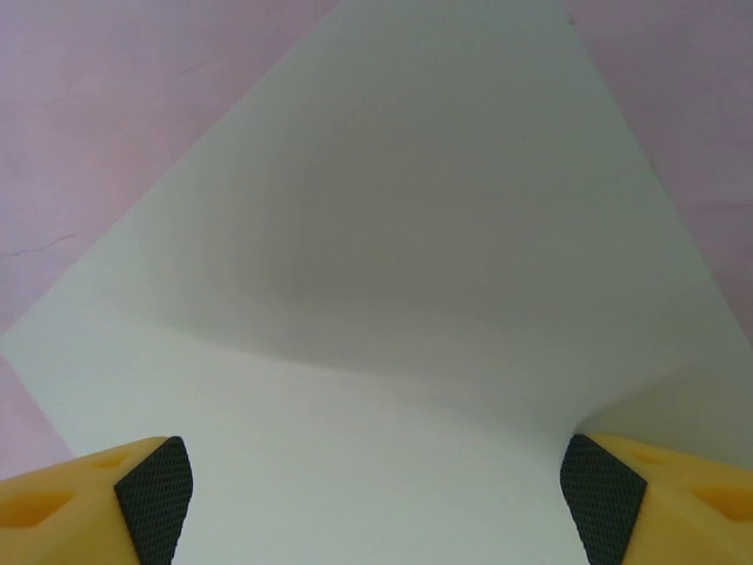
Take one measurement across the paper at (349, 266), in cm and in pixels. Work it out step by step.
Physical size ≈ 10.3 cm
Edge pixels: (214, 128), (557, 477)
Size in pixels = sqrt((557 - 214)^2 + (477 - 128)^2) = 489 px
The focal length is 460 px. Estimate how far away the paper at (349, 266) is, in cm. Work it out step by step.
Depth = focal length * physical size / size in pixels = 460 * 10.3 / 489 = 9.7 cm
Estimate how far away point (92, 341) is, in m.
0.137
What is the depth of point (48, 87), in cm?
11.1
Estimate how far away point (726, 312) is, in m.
0.074
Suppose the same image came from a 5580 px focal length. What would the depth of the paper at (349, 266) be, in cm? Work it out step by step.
Depth = focal length * physical size / size in pixels = 5580 * 10.3 / 489 = 117.5 cm
